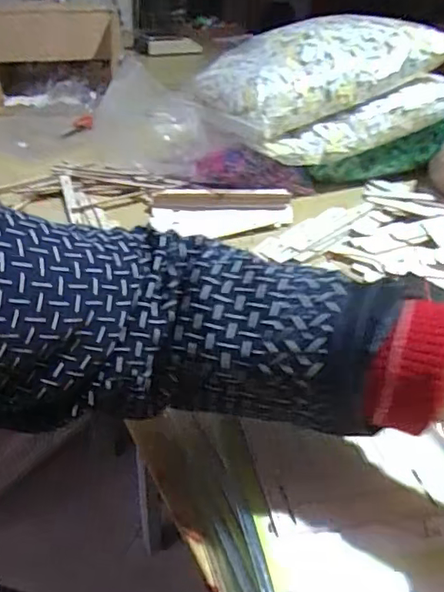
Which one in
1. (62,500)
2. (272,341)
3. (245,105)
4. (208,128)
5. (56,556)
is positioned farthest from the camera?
(62,500)

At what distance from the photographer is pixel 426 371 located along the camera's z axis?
0.858 feet

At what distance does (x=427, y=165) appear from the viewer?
2.847ft

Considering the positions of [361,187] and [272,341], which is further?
[361,187]

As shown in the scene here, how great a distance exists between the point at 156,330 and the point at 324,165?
598 mm

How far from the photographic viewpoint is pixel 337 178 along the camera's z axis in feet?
2.83

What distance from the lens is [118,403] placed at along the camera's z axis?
1.045 feet

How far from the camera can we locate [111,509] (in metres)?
1.21

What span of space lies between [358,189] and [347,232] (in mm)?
151

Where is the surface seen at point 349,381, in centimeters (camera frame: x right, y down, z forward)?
(6.5, 4.4, 27.4)

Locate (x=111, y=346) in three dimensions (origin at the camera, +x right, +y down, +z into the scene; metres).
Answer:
(-0.061, 0.028, 0.293)

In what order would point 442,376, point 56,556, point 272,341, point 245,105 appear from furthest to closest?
point 56,556 > point 245,105 > point 272,341 > point 442,376

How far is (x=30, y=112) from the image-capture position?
1290mm

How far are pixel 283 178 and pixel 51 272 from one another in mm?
617

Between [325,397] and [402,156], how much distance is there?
0.69 m

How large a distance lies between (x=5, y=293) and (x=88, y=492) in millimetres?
1138

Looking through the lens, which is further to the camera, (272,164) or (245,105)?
(272,164)

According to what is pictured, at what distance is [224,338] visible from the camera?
0.29 metres

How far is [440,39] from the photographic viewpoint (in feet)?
2.61

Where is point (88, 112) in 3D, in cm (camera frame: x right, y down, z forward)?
(-32.8, -44.7, 129.0)

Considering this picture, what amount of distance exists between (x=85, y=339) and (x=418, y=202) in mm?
656

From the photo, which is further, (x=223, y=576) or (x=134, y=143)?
(x=134, y=143)

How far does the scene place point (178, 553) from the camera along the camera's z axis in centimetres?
107.7
